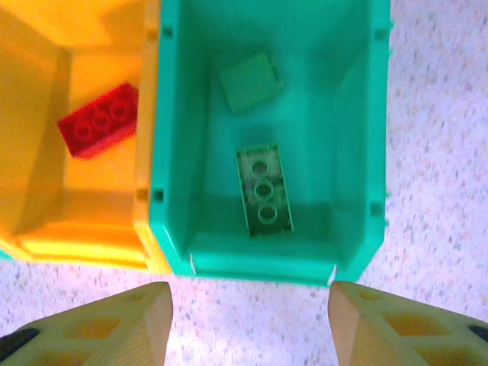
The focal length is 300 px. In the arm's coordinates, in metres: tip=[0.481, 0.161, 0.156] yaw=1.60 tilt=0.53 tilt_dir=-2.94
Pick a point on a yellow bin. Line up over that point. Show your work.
Yellow bin: at (46, 229)
Spot straight below the gripper: (263, 249)
Error right in the image: about -0.161 m
Error up in the image: about 0.011 m
Image right, in the arm's axes = (cos(yaw), sin(yaw)) = (cos(1.60), sin(1.60)) = (-0.029, 1.000)
Image up, in the arm's axes = (-sin(yaw), cos(yaw)) = (-1.000, -0.029)
Move = error right * image right + error up * image up = -0.161 * (-0.029, 1.000) + 0.011 * (-1.000, -0.029) = (-0.006, -0.161) m
Target = tip + move = (0.481, 0.161) + (-0.006, -0.161) = (0.475, 0.000) m
Length of the move = sqrt((-0.006)^2 + (-0.161)^2) = 0.161 m
Already lined up (within 0.02 m)? 0.161 >= 0.02, so no
